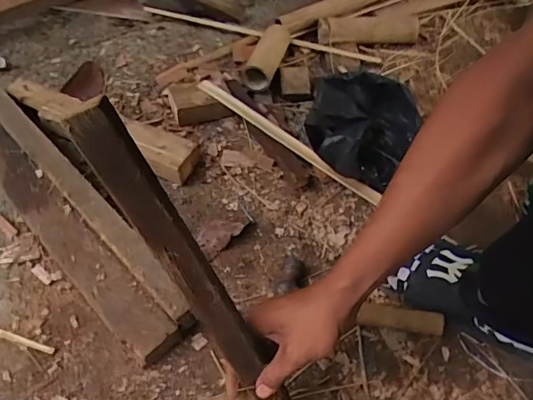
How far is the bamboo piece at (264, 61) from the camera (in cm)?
88.1
